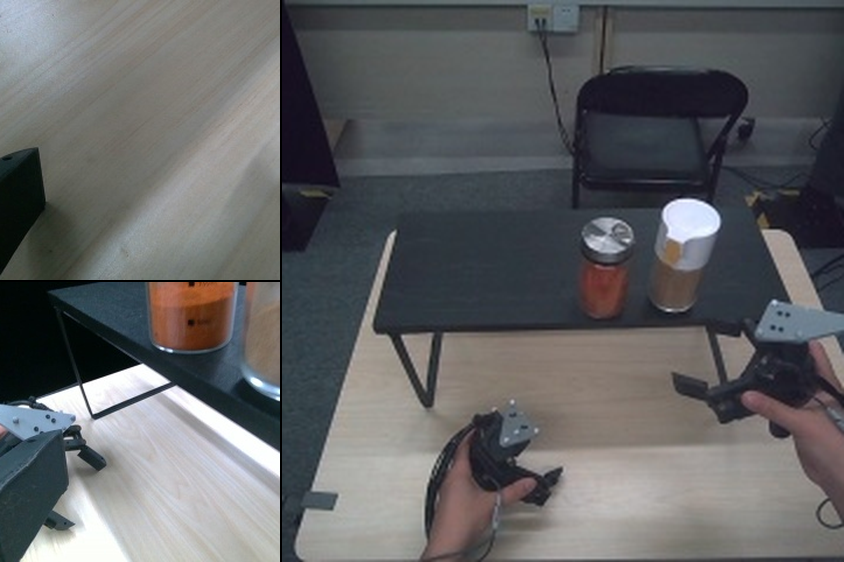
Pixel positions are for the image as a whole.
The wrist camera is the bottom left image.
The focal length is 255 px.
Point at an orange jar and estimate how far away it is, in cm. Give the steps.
Pixel: (191, 317)
Opposite edges: (149, 317), (232, 317)
Apparent span = 232 - 149 = 83 px
Real span ~ 5.2 cm
Depth = focal length * real span / apparent span = 255 * 5.2 / 83 = 16.0 cm
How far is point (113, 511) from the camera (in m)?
0.291
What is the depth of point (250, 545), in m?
0.256
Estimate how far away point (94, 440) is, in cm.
38.9
